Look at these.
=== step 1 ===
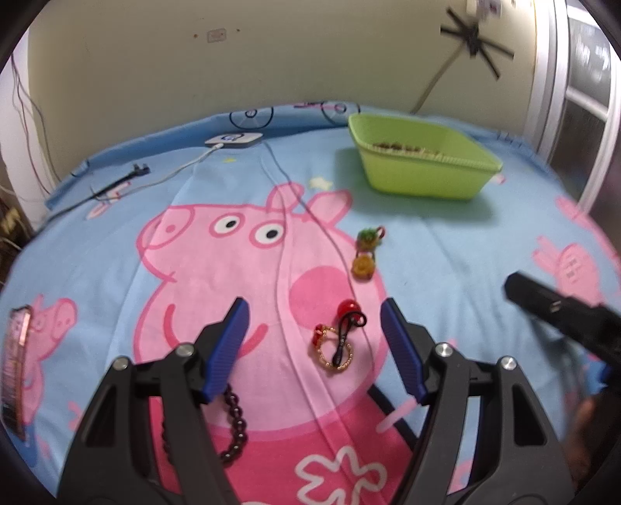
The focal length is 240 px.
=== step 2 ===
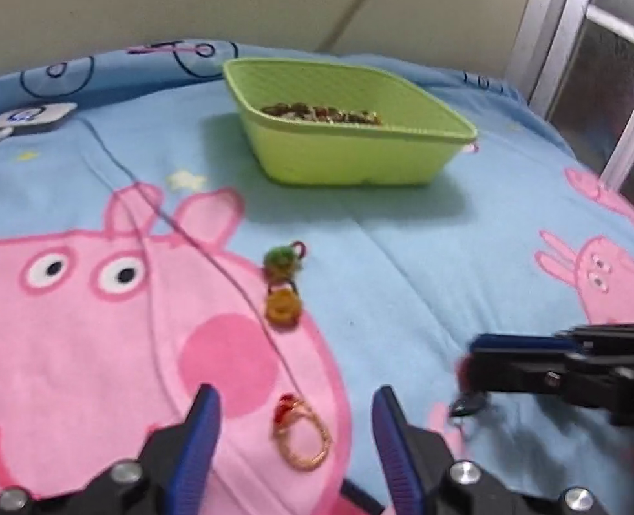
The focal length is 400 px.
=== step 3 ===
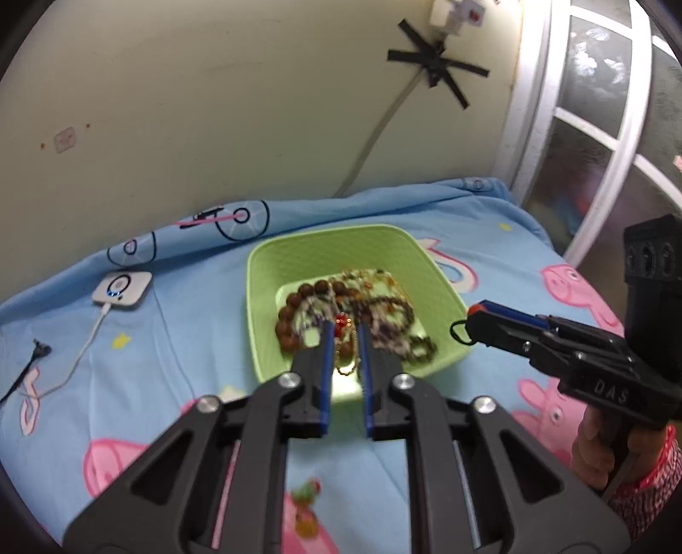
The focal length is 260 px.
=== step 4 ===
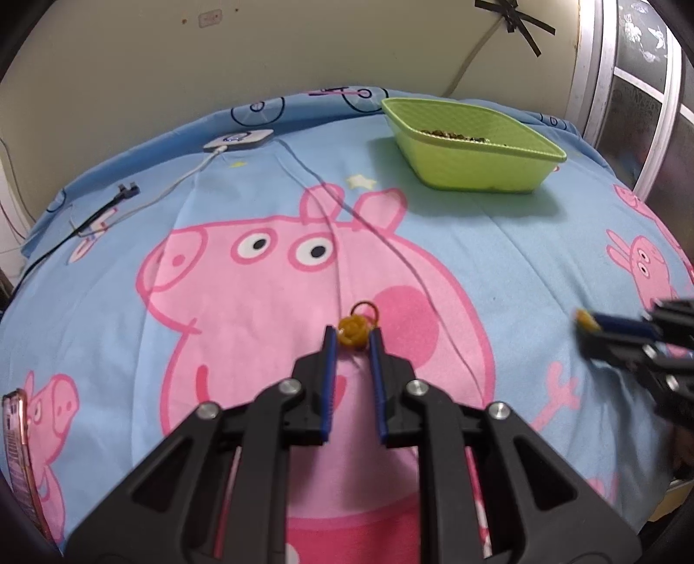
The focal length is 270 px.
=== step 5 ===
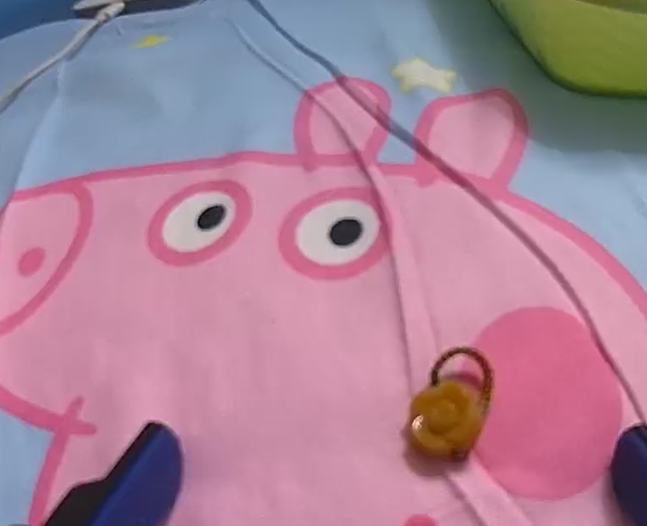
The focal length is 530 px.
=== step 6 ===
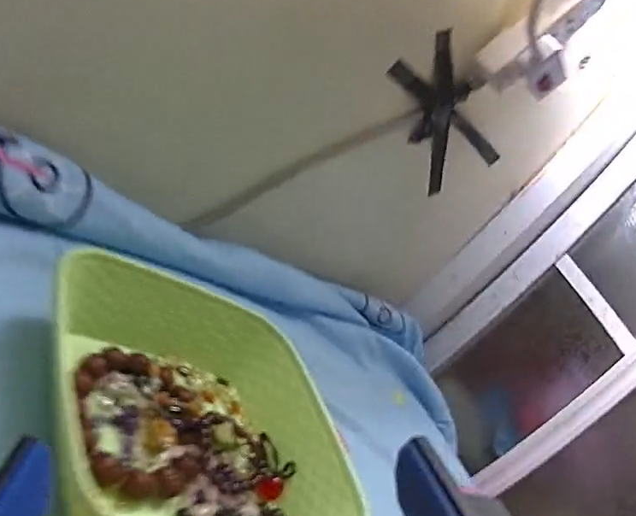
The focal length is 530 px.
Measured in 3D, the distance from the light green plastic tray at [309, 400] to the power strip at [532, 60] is 13.0 inches.
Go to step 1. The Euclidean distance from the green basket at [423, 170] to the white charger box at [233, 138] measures 11.8 inches.
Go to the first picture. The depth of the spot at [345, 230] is 7.7 inches.
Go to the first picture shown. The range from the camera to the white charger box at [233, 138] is 13.8 inches.
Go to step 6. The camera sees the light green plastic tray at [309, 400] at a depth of 12.7 inches.
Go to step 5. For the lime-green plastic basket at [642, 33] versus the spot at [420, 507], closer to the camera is the spot at [420, 507].
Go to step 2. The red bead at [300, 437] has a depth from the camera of 5.4 inches.
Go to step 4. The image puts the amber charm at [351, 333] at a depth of 4.8 inches.
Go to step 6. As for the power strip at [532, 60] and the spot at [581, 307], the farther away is the spot at [581, 307].
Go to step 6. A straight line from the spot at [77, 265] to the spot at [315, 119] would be 9.4 inches long.
